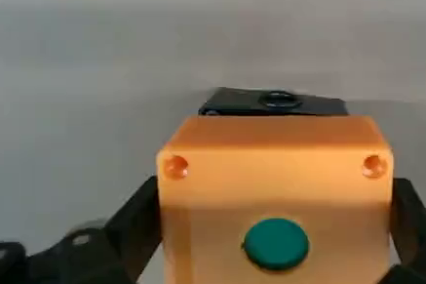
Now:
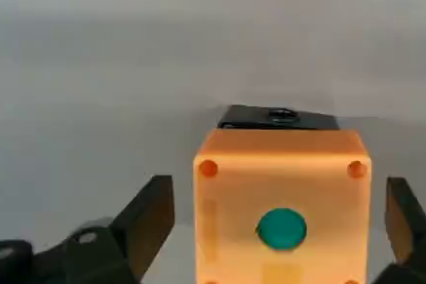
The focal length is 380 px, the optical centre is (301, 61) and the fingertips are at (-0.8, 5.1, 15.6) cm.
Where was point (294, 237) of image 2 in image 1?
[293, 255]
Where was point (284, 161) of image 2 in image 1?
[275, 157]
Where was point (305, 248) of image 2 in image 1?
[308, 268]
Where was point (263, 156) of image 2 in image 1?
[248, 151]
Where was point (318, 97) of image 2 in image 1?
[321, 79]
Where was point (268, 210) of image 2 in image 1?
[257, 220]
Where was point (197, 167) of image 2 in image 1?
[163, 165]
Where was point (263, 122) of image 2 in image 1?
[256, 108]
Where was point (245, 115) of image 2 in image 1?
[235, 99]
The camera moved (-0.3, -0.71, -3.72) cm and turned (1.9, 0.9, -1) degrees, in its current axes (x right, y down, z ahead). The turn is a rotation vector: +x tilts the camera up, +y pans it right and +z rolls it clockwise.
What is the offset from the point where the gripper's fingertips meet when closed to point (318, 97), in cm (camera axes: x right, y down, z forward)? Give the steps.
Match in image 1: (321, 79)
Lens distortion: small
Corrected for the turn = (321, 79) rotated by (-1.9, -0.9, 1) degrees = (315, 92)
Shift in y = 92 - 97 = -5 px, too small to triangulate
Estimated depth ≈ 24.0 cm
Right of the camera = (x - centre x) · depth / focal length = (318 - 301) · 24.0 / 380 = 1.1 cm
Down from the camera = (y - centre y) · depth / focal length = (97 - 61) · 24.0 / 380 = 2.3 cm
From the fingertips = (right, down, depth) - fingertips = (1.1, 2.3, 24.0) - (-0.8, 5.1, 15.6) = (1.9, -2.8, 8.4) cm
Between the fingers? no
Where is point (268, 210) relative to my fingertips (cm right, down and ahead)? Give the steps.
Match in image 1: (257, 220)
Lens distortion: small
Corrected for the turn = (257, 220) rotated by (-1.9, -0.9, 1) degrees = (247, 234)
Shift in y = 234 - 210 = 24 px
Pixels from centre = 234 - 61 = 173 px
Depth = (focal length · move down - pixels from centre · move ahead) / shift = (380 · (-0.71) - 173 · (-3.72)) / 24 = (-269.8 - (-643.56)) / 24 = 373.76 / 24 = 15.6 cm
Right of the camera = (x - centre x) · depth / focal length = (268 - 301) · 15.6 / 380 = -1.4 cm
Down from the camera = (y - centre y) · depth / focal length = (210 - 61) · 15.6 / 380 = 6.1 cm
From the fingertips = (right, down, depth) - fingertips = (-1.4, 6.1, 15.6) - (-0.8, 5.1, 15.6) = (-0.6, 1.0, 0.0) cm
Between the fingers? maybe
